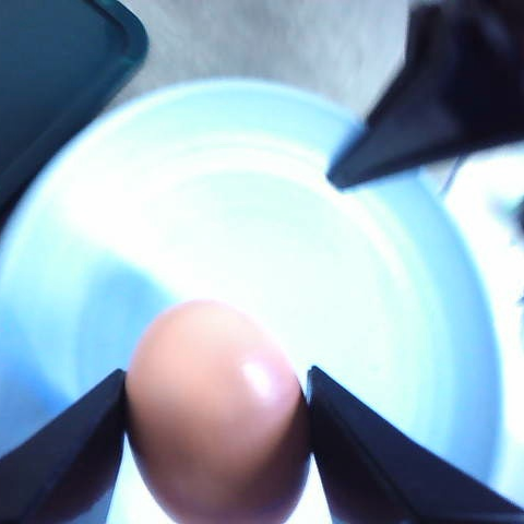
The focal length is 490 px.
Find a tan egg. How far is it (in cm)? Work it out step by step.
Location: (218, 412)
Edge pixels: (128, 413), (306, 410)
Span in pixels = √((306 - 128)² + (413 - 410)²) = 178 px
Actual span ≈ 3.7 cm
Distance from the camera = focal length · actual span / span in pixels = 490 · 3.7 / 178 = 10.2 cm
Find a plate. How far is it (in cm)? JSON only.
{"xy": [192, 193], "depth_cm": 20.2}
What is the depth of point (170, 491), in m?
0.09
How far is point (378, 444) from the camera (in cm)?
8.7
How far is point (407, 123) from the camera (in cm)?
18.5
